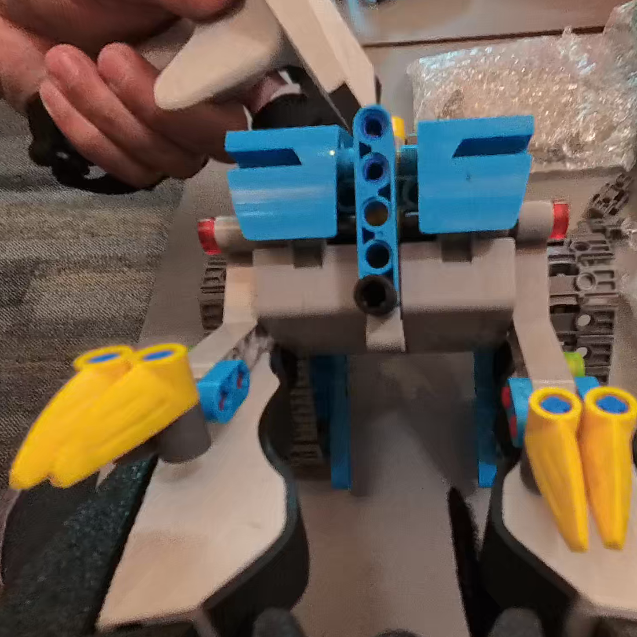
**Tell me: the surface at (x=227, y=541) or the surface at (x=477, y=296), which is nearer the camera? Reply in plain English.**
The nearer to the camera, of the surface at (x=227, y=541) and the surface at (x=477, y=296), is the surface at (x=227, y=541).

**Now determine: the surface at (x=460, y=209) or the surface at (x=294, y=565), which is farther from the camera? Reply in plain English.**
Between the surface at (x=460, y=209) and the surface at (x=294, y=565), the one lying at greater depth is the surface at (x=460, y=209).

**Does the surface at (x=142, y=417) lie farther from the camera than the surface at (x=128, y=273)?**
no

